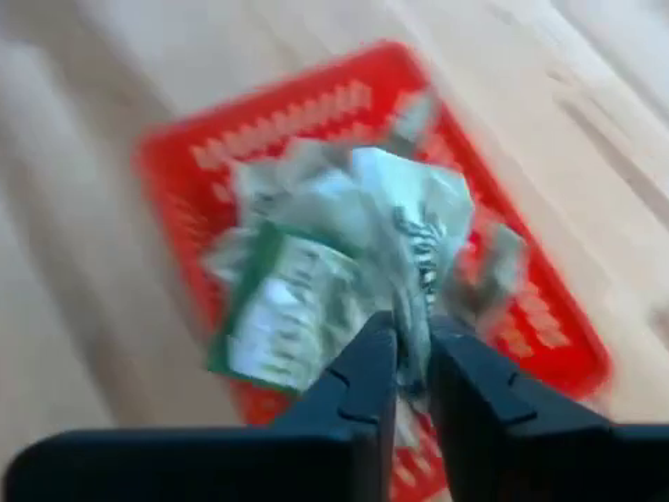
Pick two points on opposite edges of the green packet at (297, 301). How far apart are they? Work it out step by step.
Physical size: about 4.9 cm
Edges: (266, 385), (322, 238)
Apparent size = sqrt((322 - 266)^2 + (385 - 238)^2) = 157 px
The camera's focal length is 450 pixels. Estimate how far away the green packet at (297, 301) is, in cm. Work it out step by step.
Distance = focal length * physical size / apparent size = 450 * 4.9 / 157 = 14.0 cm
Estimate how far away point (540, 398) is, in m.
0.066
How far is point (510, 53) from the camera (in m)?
0.258
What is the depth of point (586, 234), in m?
0.227
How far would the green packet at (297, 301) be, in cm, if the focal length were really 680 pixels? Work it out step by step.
Distance = focal length * physical size / apparent size = 680 * 4.9 / 157 = 21.2 cm
